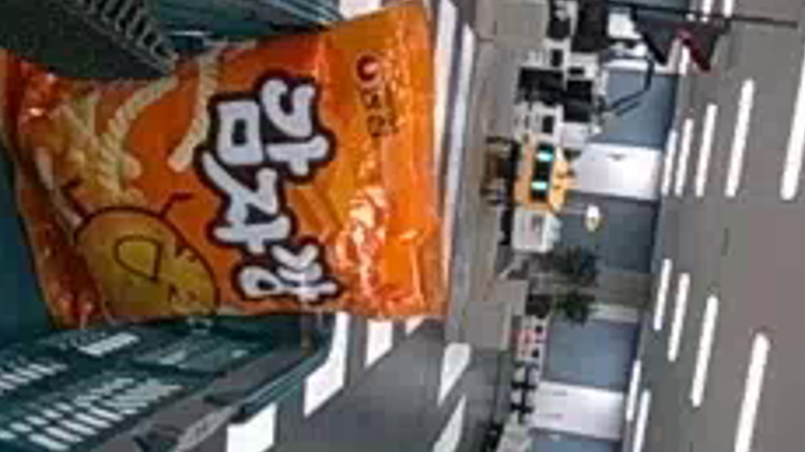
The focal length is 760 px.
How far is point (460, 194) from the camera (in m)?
6.245
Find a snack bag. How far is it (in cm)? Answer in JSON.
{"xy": [229, 194], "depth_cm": 37.9}
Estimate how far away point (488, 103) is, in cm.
716.8
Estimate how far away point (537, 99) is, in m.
8.872
